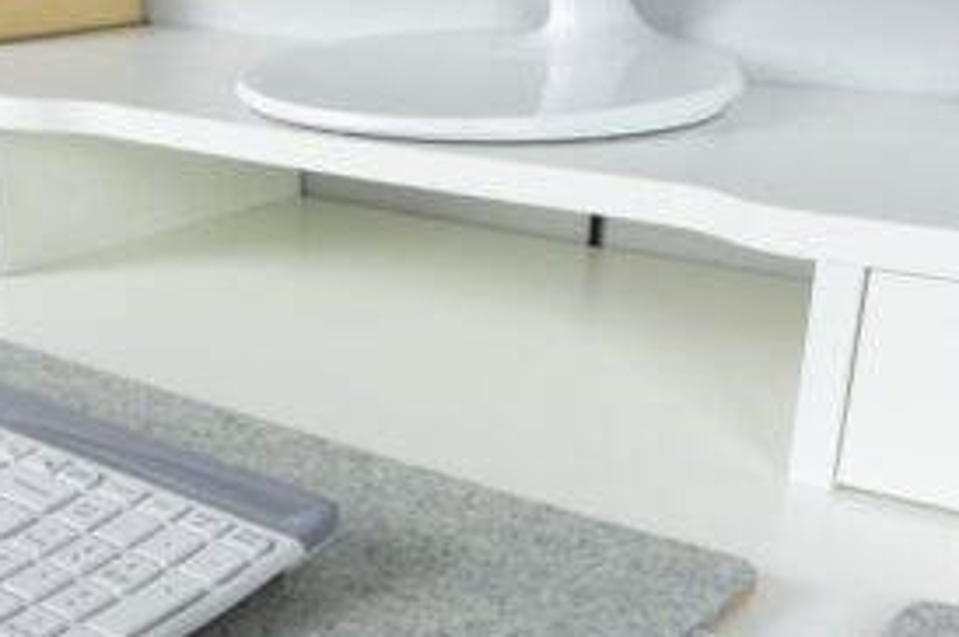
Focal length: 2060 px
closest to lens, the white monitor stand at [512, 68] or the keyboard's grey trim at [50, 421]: the keyboard's grey trim
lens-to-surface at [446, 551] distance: 82.5 cm
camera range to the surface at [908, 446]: 86.9 cm
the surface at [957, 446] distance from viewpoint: 85.6 cm
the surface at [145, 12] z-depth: 147.8 cm
